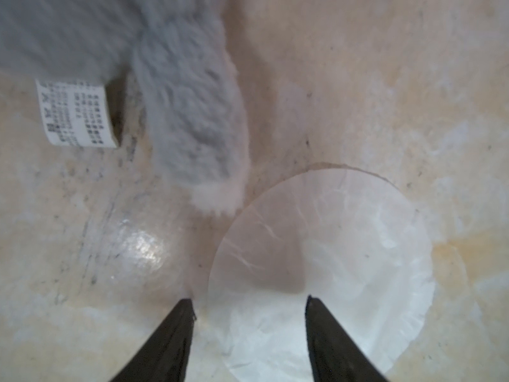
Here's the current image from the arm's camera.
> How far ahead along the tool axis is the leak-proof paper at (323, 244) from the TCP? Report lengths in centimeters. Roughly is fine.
2 cm
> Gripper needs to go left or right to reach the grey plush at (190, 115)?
left
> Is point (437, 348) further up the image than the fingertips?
no
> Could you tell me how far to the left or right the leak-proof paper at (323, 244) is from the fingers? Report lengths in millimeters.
36 mm to the right
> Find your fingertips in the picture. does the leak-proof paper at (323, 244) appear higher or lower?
higher
